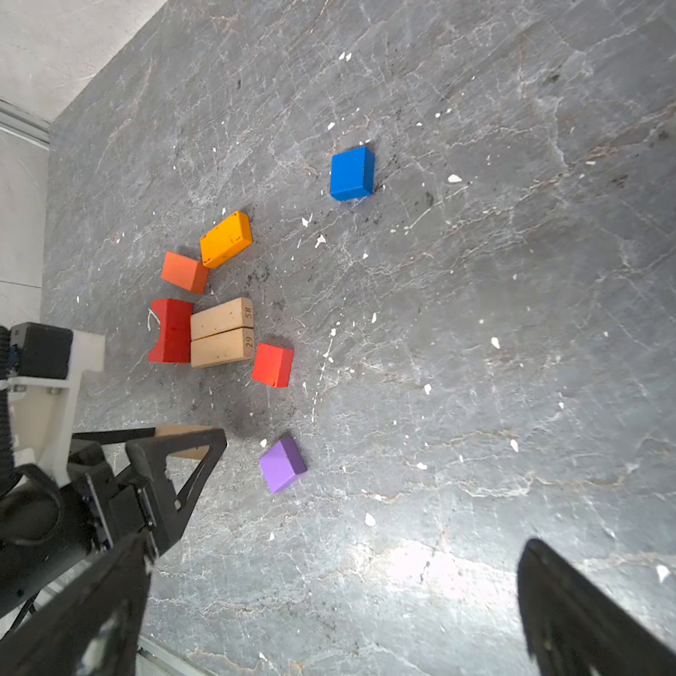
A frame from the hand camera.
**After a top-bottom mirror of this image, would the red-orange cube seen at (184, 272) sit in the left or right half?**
left

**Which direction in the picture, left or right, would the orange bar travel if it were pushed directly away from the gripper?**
left

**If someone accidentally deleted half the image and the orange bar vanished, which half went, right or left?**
left

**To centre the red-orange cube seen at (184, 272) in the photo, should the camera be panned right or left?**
left

